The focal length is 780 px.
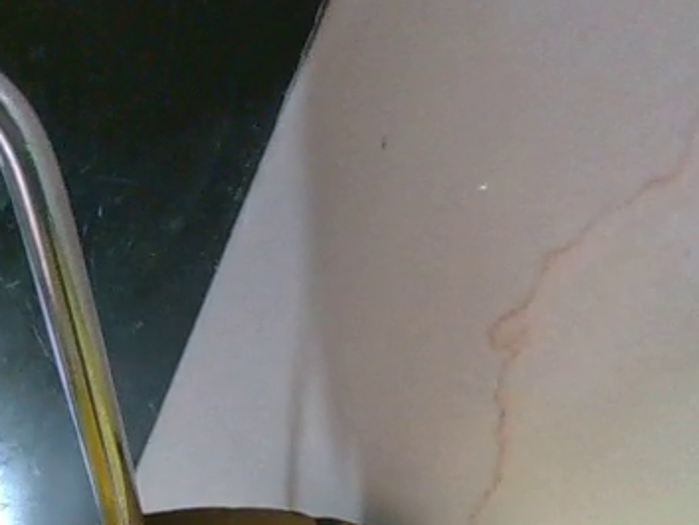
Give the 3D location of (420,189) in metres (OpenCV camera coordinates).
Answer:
(0.007, -0.007, 0.080)

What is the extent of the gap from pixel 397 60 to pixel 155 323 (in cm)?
5.0

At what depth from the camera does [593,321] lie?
69 millimetres

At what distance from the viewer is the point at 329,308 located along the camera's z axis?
9.0cm

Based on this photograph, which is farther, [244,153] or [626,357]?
[244,153]

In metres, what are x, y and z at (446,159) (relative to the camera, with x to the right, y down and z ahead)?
(0.009, -0.010, 0.077)

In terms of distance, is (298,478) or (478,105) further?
(298,478)

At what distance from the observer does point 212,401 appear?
10.7cm

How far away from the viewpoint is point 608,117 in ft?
0.219

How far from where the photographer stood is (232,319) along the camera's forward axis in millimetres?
102

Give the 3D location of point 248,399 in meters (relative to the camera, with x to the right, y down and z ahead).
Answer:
(-0.013, 0.018, 0.102)

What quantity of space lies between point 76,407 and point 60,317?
10mm

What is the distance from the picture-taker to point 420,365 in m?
0.082

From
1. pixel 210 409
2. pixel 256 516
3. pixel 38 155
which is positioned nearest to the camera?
pixel 38 155

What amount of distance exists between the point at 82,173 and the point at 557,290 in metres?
0.058

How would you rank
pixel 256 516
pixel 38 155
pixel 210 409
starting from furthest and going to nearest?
1. pixel 210 409
2. pixel 256 516
3. pixel 38 155

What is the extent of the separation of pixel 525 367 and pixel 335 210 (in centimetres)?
2.7

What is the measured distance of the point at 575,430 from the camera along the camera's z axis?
0.071 meters

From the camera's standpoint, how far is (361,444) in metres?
0.089

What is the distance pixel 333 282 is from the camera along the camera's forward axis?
0.292 ft

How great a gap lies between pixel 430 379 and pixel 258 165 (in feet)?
0.114

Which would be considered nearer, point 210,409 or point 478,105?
point 478,105
